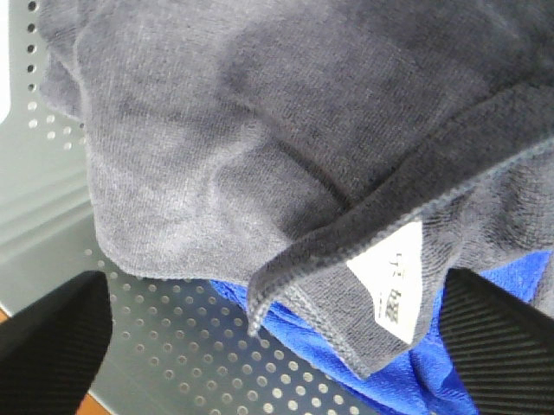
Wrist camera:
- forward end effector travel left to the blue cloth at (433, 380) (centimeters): 9
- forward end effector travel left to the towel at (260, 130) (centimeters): 7
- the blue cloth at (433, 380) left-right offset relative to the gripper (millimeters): right 92
